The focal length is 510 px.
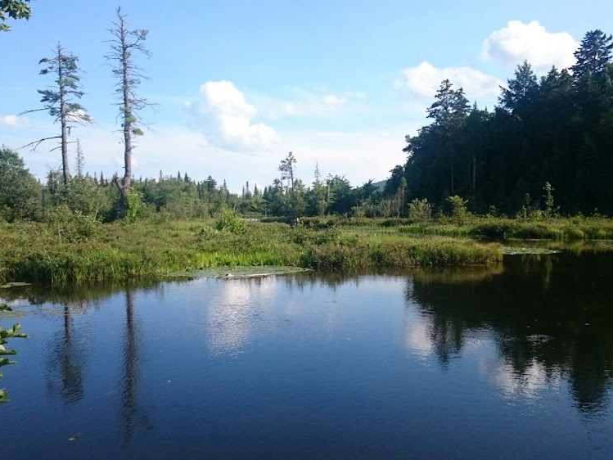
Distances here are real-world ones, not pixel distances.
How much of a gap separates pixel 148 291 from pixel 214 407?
28.3ft

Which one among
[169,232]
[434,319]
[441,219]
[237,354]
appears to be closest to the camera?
[237,354]

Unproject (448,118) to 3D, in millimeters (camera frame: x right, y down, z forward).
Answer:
(19051, -14944, 67670)

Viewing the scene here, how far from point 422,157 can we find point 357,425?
230 feet

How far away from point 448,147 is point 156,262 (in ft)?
180

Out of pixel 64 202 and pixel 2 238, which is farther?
pixel 64 202

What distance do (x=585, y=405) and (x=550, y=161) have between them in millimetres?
52354

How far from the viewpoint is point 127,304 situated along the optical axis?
1339 cm

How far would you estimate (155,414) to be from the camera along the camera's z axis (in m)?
6.99

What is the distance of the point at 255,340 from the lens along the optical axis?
10321 mm

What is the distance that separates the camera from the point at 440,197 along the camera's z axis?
63.3m

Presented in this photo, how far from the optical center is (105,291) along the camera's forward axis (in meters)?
15.0

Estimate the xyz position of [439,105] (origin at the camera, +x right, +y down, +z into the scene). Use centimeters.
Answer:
(1810, -1703, 6905)

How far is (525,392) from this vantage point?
761 cm

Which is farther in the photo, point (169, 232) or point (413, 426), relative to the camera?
point (169, 232)

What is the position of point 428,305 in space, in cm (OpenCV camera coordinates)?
(321, 199, 1333)

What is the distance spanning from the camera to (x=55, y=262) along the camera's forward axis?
16.1 m

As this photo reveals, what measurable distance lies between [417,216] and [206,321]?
3502 centimetres

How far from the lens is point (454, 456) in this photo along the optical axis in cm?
589

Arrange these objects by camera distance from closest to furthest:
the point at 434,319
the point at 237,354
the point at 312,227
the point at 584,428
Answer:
the point at 584,428 < the point at 237,354 < the point at 434,319 < the point at 312,227

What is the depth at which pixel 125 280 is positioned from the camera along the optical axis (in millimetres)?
16833

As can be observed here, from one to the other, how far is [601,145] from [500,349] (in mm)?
46716

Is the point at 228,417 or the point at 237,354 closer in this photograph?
the point at 228,417
